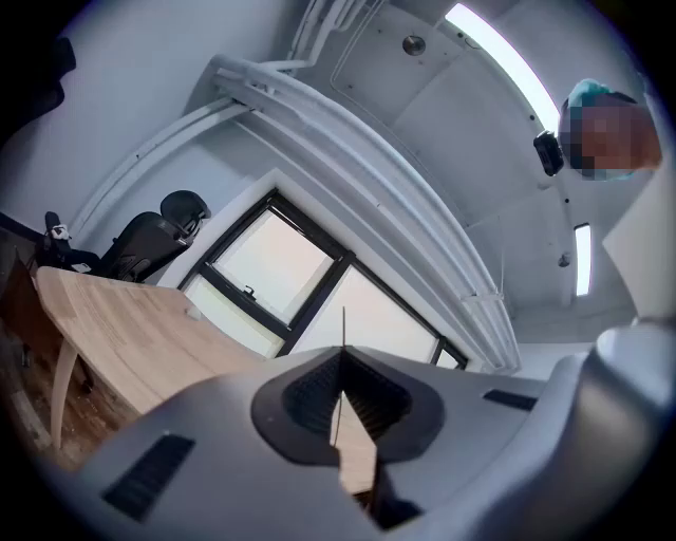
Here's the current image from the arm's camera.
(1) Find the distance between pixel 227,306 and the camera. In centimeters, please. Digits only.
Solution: 102
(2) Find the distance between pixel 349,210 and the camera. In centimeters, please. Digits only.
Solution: 122
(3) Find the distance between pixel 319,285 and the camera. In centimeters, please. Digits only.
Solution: 128
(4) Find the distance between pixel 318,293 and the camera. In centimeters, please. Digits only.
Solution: 124
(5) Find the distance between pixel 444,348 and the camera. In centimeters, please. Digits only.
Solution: 171
